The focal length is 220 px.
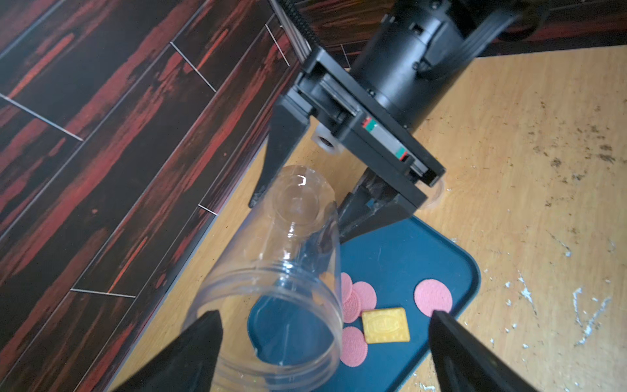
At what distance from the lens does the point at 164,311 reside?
471 mm

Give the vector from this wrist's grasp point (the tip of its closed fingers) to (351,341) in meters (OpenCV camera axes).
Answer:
(0.040, 0.124, 0.191)

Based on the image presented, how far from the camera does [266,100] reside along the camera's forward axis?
617 mm

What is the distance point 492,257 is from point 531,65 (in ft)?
1.04

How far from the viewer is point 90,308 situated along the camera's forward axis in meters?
0.41

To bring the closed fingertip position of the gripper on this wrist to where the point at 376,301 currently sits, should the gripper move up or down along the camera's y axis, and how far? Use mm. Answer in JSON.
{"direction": "down", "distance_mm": 79}

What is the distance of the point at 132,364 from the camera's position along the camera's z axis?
17.66 inches

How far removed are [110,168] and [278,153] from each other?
43.9 centimetres

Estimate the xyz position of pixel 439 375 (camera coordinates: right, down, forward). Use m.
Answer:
(0.046, 0.065, 0.086)

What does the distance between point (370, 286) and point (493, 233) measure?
169 mm

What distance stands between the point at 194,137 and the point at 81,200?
21.7 cm

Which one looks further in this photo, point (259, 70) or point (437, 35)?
point (259, 70)

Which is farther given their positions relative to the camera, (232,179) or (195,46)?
(232,179)

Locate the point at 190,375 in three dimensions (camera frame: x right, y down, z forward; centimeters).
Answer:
(-4.6, 5.8, 7.7)

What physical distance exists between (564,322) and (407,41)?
11.76 inches

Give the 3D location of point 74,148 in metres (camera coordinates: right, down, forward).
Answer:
(-0.394, -0.075, 0.351)

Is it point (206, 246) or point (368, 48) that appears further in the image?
point (206, 246)

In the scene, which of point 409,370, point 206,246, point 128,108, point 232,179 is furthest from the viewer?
point 232,179

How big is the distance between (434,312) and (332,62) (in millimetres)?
113

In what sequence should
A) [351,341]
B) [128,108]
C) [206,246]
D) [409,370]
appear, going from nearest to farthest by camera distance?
[409,370] → [351,341] → [128,108] → [206,246]

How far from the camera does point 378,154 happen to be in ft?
0.38

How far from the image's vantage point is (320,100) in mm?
117

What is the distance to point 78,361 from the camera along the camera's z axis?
413 mm

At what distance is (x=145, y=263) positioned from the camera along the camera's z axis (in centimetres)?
46.5

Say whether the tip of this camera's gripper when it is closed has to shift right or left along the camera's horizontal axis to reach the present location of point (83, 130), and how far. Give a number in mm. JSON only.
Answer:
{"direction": "left", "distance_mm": 385}

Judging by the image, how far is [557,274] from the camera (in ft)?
0.78

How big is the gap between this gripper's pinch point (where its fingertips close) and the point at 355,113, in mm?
92
